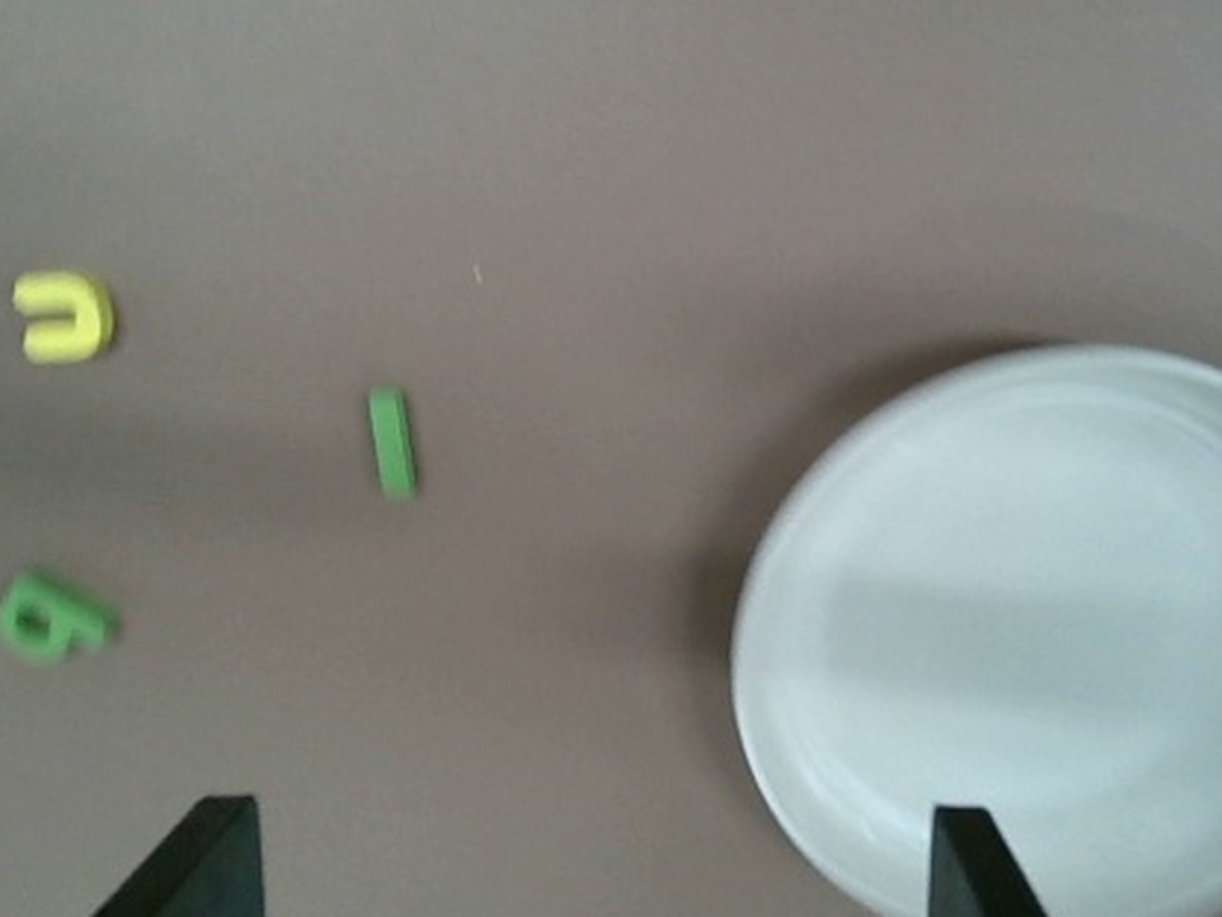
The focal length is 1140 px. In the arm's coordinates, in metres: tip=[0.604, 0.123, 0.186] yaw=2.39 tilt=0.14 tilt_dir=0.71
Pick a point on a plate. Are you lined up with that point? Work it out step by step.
Plate: at (1079, 595)
Spot straight below the gripper: (647, 456)
Offset right in the image ≈ 0.135 m
Offset up in the image ≈ -0.045 m
Image right, in the arm's axes = (cos(yaw), sin(yaw)) = (cos(2.39), sin(2.39)) = (-0.731, 0.683)
Image up, in the arm's axes = (-sin(yaw), cos(yaw)) = (-0.683, -0.731)
Move = offset right * image right + offset up * image up = 0.135 * (-0.731, 0.683) + (-0.045) * (-0.683, -0.731) = (-0.068, 0.125) m
New position = tip + move = (0.604, 0.123) + (-0.068, 0.125) = (0.536, 0.248) m
Length of the move = sqrt((-0.068)^2 + 0.125^2) = 0.142 m
Lined up (within 0.02 m)? 0.142 >= 0.02, so no
